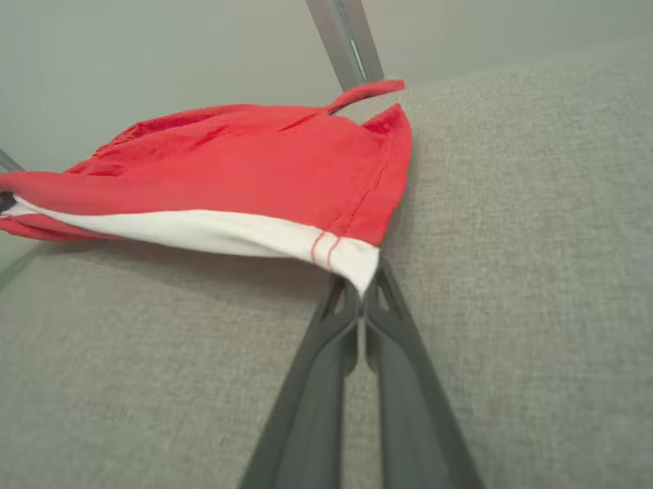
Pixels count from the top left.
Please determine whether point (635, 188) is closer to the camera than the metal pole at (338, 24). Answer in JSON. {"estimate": true}
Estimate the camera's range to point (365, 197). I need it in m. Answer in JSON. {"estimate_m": 0.154}
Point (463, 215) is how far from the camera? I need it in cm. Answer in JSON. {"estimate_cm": 14.2}
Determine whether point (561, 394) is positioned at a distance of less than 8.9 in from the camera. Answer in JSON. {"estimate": true}
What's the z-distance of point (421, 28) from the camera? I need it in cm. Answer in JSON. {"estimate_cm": 43.7}
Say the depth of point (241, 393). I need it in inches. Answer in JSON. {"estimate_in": 5.0}
